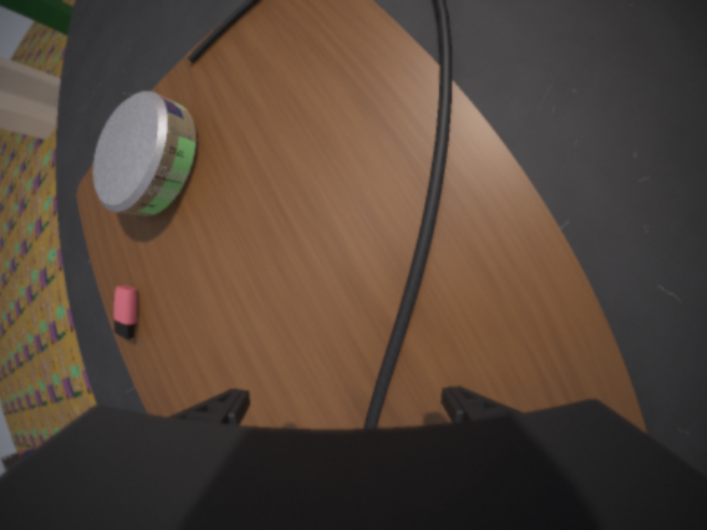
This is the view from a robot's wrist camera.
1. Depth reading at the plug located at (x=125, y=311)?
Around 209 millimetres.
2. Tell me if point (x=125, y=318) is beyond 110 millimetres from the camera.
Yes.
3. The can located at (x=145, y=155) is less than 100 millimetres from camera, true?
No.
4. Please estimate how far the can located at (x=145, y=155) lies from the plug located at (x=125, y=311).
Around 113 millimetres.
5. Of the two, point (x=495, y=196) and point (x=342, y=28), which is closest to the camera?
Point (x=495, y=196).
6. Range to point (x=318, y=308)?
Around 177 millimetres.
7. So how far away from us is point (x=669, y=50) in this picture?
Around 116 millimetres.
